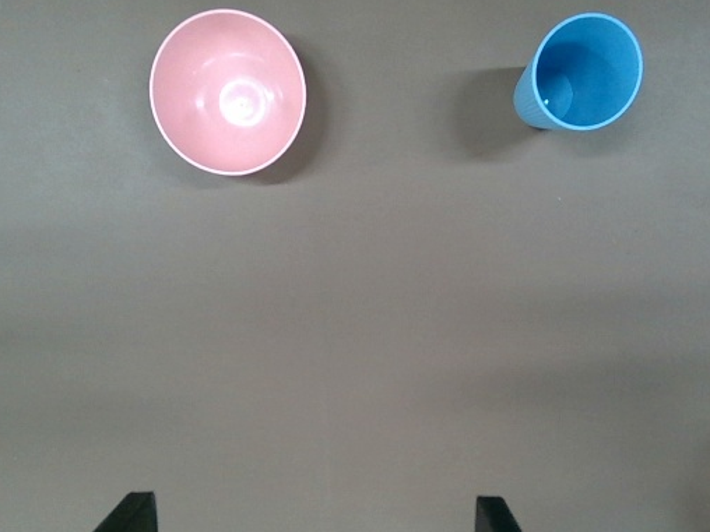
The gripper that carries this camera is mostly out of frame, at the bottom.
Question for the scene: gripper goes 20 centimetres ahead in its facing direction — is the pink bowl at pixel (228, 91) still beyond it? Yep
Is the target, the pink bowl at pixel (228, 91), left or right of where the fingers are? Left, no doubt.
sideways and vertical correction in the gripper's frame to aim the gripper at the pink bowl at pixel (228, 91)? Move 10.6 centimetres to the left and 22.4 centimetres up.
